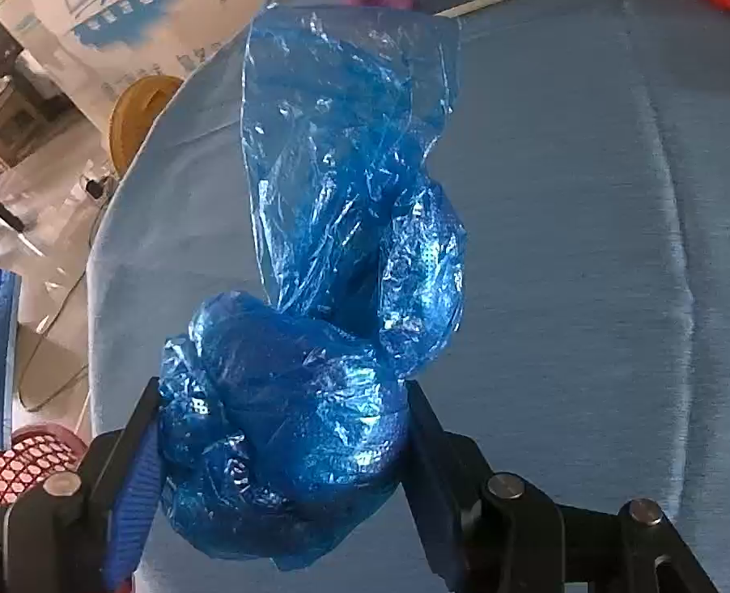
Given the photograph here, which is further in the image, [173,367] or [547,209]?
[547,209]

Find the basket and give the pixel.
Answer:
(27, 480)

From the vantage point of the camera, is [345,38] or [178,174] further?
[178,174]

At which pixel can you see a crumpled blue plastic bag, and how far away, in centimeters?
(335, 319), 10.8 centimeters

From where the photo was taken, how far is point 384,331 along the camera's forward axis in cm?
10.4

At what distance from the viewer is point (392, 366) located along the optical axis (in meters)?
0.104

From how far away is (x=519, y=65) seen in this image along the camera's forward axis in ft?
1.053

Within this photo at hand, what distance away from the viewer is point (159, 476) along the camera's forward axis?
9.4 centimetres

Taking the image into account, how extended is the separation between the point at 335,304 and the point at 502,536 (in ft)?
0.196

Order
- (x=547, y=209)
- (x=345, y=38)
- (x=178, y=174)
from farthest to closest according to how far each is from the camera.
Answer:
(x=178, y=174), (x=547, y=209), (x=345, y=38)

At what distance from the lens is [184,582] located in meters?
0.207

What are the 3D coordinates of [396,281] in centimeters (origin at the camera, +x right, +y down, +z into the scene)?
(0.7, -0.3, 10.6)

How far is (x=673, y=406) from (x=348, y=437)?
0.528 ft

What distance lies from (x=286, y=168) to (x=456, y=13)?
363 millimetres

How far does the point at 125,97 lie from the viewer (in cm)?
101.2

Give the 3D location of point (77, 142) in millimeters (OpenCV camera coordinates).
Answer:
(-1482, -795, 2183)

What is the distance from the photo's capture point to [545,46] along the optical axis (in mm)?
323

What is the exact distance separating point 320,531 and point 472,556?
39 mm

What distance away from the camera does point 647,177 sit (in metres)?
0.238
